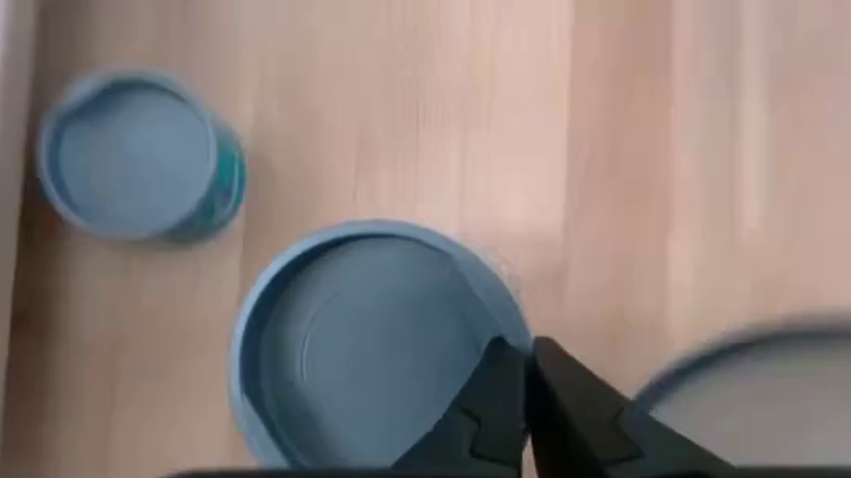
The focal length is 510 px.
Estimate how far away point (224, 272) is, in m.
0.216
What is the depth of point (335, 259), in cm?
11.3
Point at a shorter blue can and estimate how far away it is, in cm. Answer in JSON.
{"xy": [142, 164], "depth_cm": 19.4}
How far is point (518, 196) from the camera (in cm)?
22.5
